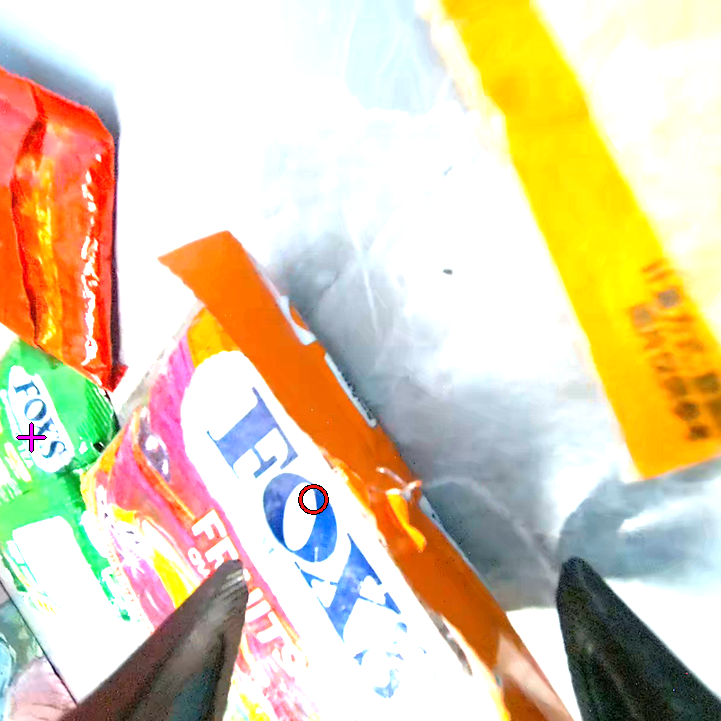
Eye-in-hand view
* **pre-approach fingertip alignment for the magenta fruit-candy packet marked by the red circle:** left by 0.02 meters; up by 0.02 meters
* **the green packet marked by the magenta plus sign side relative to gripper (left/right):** left
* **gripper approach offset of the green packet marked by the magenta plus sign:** 0.08 meters
